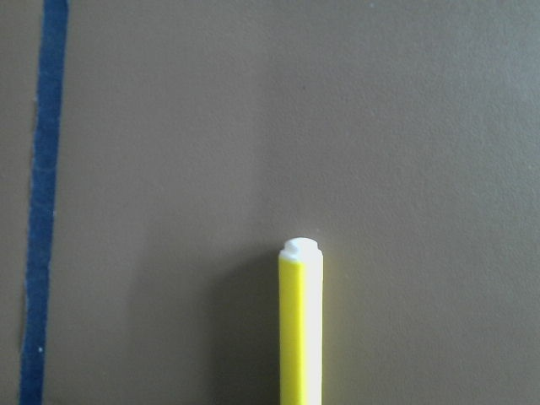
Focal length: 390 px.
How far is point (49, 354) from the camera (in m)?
0.158
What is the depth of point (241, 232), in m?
0.152
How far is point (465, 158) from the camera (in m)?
0.147
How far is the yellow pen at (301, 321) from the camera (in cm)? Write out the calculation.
Real size ≈ 1.6 cm
Edge pixels: (279, 321), (321, 321)
Size in pixels = 321 - 279 = 42 px
Distance = focal length * real size / size in pixels = 390 * 1.6 / 42 = 14.9 cm
